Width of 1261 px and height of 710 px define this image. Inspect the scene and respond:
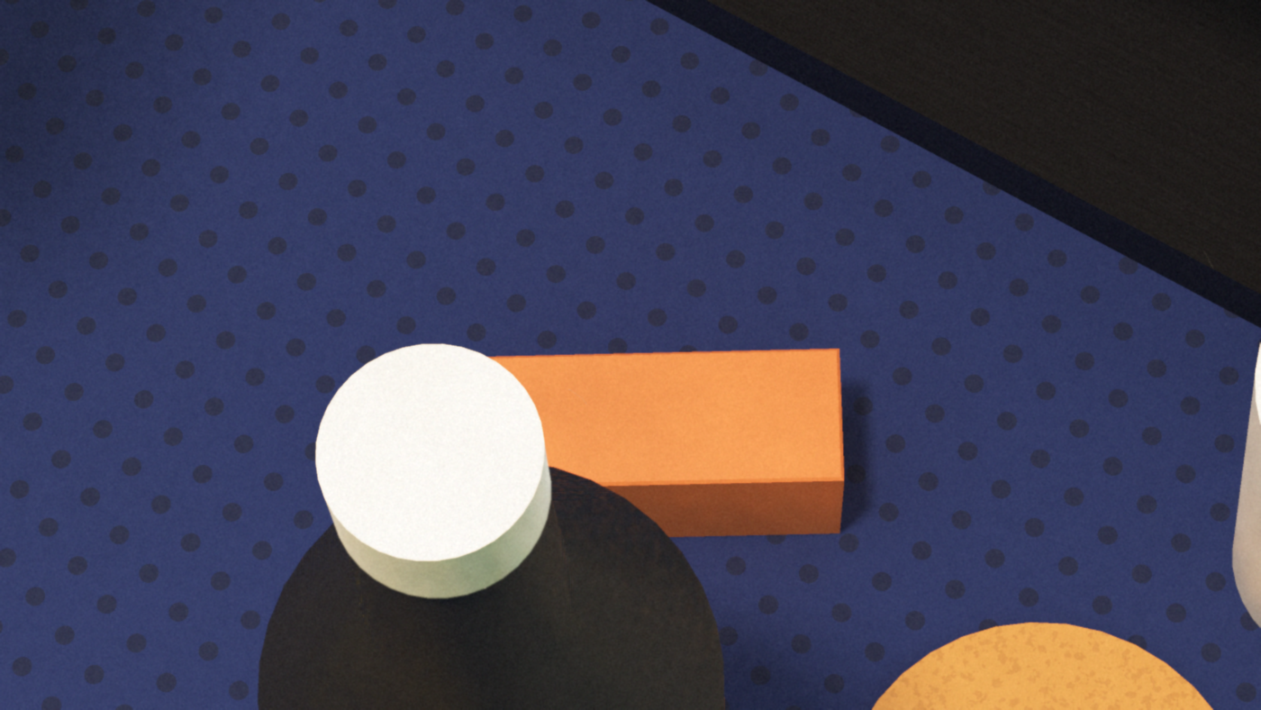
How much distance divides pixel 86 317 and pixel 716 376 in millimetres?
152

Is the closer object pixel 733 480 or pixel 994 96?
pixel 733 480

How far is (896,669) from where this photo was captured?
748mm

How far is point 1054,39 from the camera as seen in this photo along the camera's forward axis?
78.1cm

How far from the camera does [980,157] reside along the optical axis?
2.551ft

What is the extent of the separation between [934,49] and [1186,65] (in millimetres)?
57

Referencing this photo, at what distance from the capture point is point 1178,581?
0.753 m

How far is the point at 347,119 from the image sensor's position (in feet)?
2.619

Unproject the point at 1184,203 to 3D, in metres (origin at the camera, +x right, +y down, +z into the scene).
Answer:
(0.124, -0.034, 0.766)

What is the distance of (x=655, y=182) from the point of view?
79.0 centimetres

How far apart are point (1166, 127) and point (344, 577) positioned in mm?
312

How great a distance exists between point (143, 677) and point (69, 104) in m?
0.140

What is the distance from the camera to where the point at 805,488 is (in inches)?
28.69

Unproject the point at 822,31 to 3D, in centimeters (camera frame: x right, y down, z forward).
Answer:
(4.4, -7.4, 78.3)

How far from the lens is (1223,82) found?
776 mm

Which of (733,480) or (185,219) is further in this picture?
(185,219)

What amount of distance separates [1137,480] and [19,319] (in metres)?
0.255

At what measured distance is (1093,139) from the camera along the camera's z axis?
2.532ft

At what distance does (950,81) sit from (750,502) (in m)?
0.112

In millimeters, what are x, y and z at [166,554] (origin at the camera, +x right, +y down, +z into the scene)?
(-103, 44, 762)
